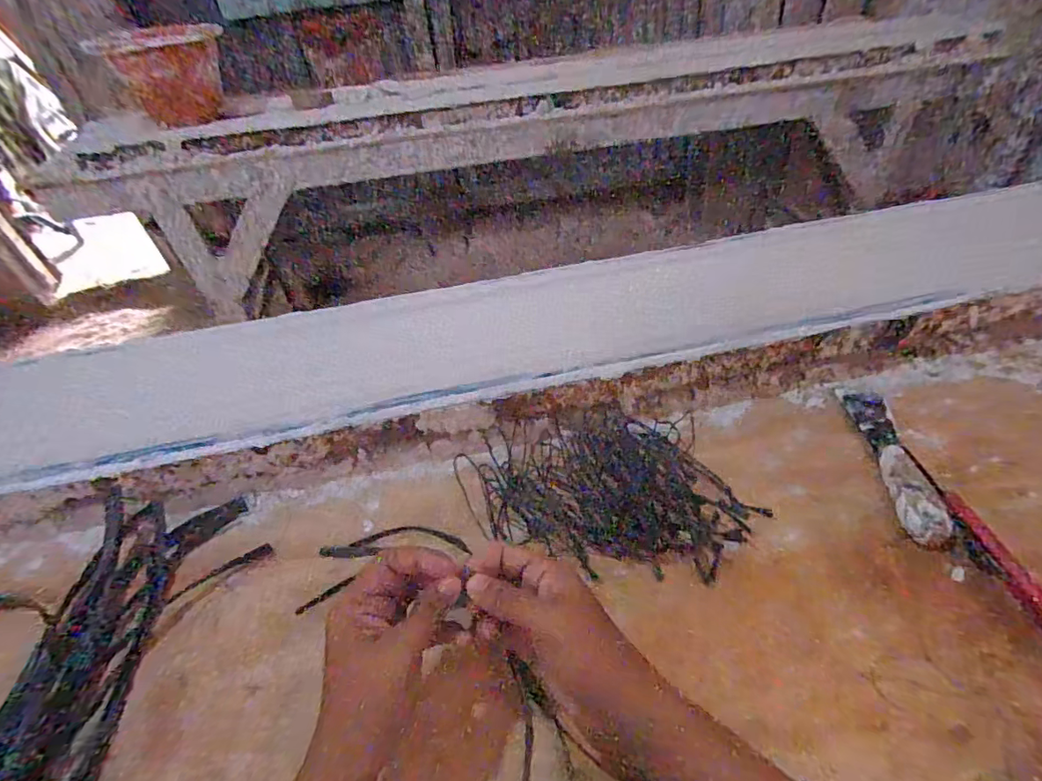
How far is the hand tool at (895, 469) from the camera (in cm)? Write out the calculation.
Edge pixels: (861, 391), (940, 547)
Real span across the line of sight ≈ 15.1 cm
Span in the image = √((940 - 861)² + (547 - 391)²) = 175 px
Focal length ≈ 520 px
Distance from the camera = focal length · real span / span in the image = 520 · 15.1 / 175 = 44.9 cm
